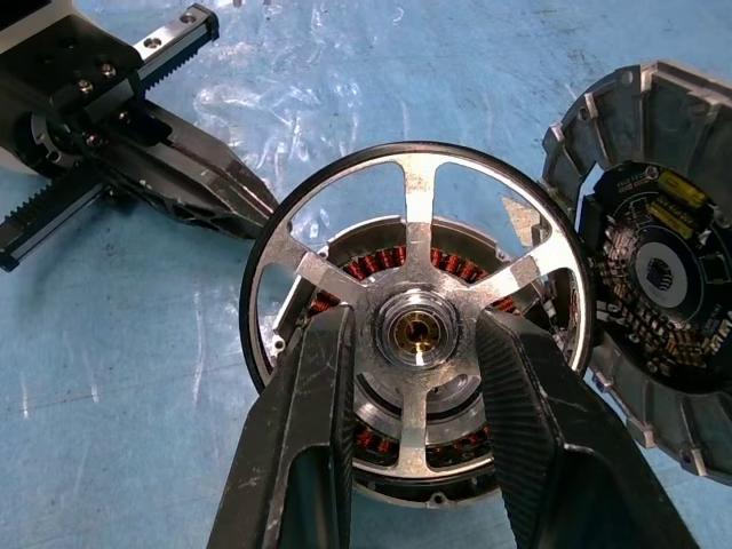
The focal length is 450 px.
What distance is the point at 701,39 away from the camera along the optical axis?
0.938ft

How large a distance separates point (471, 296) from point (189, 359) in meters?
0.110

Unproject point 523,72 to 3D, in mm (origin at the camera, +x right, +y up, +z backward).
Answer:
(93, 118, -257)

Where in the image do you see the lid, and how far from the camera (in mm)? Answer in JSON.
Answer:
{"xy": [663, 287], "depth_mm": 104}

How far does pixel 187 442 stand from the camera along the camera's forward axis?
149mm

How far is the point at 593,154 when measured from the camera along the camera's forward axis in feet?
0.338

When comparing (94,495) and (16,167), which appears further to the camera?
(16,167)

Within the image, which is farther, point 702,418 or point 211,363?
point 211,363

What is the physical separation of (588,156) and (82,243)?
0.600 ft

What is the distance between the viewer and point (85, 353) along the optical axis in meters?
0.160

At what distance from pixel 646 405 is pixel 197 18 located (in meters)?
0.198

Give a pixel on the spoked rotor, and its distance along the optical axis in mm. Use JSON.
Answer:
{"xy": [419, 206], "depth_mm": 102}

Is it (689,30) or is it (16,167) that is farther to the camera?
(689,30)

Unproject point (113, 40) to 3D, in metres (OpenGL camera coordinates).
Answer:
(-0.085, 0.081, -0.151)

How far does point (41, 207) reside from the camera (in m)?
0.157

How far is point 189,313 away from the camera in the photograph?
0.559 ft

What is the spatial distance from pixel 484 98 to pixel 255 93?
122 millimetres

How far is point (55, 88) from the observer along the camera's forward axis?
139 mm

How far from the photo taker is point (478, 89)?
24.6 cm
